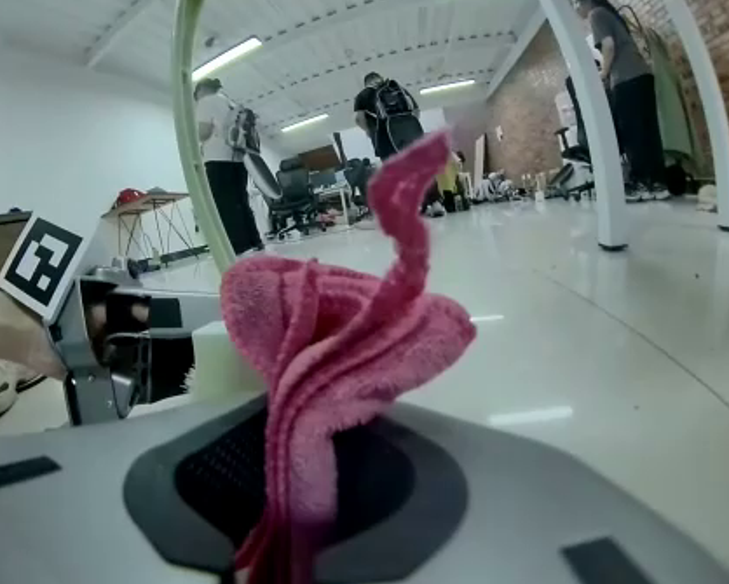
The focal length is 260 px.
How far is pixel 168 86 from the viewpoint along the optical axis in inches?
102.32

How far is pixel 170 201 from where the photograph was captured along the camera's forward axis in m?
2.207

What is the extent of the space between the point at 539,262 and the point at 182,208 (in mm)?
4133

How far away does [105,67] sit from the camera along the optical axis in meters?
1.575

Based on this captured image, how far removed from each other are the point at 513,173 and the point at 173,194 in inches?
238.94

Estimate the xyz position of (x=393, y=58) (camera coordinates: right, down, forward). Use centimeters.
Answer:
(74.7, -411.2, 376.5)

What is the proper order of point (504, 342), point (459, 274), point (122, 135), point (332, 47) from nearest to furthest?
point (504, 342) → point (459, 274) → point (122, 135) → point (332, 47)

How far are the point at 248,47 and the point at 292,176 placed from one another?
1790 millimetres

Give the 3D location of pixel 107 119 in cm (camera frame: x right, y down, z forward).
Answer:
(-301.9, -208.2, 179.5)

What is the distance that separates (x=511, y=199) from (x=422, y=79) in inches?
138.45

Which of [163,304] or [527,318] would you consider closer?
[163,304]

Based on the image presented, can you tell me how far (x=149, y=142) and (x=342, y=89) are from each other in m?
4.041

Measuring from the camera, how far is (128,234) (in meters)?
2.278

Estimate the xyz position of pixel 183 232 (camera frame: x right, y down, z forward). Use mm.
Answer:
(-2601, -835, 3173)

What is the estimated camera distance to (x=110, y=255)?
6.872 feet

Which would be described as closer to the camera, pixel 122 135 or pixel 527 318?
pixel 527 318

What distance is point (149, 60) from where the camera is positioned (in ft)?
6.267

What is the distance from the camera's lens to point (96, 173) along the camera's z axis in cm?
180.6

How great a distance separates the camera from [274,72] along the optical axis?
3.342 meters

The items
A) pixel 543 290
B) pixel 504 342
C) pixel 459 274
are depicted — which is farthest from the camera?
pixel 459 274

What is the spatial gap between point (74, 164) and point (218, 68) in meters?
2.587

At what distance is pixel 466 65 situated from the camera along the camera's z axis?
4.272m

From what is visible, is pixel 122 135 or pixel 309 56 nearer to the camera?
pixel 122 135
